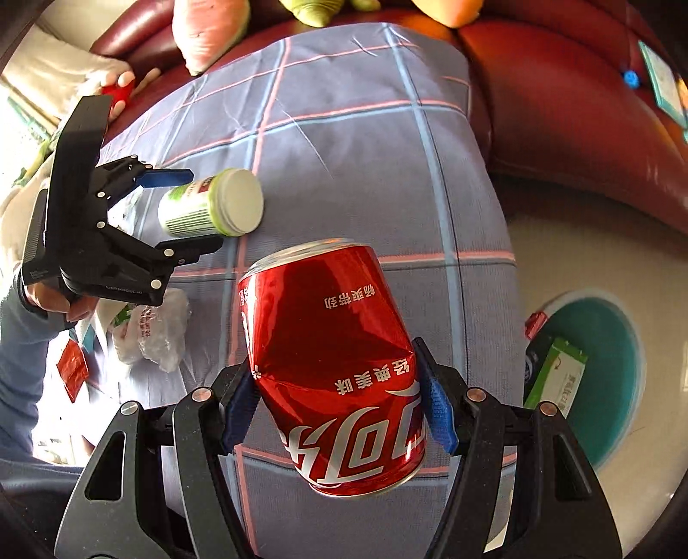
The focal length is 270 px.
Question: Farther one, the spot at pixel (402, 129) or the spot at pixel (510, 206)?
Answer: The spot at pixel (510, 206) is the more distant one.

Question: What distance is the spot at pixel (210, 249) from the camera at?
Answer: The depth is 7.3 inches.

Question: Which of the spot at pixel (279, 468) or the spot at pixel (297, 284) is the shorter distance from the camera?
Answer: That would be the spot at pixel (297, 284).

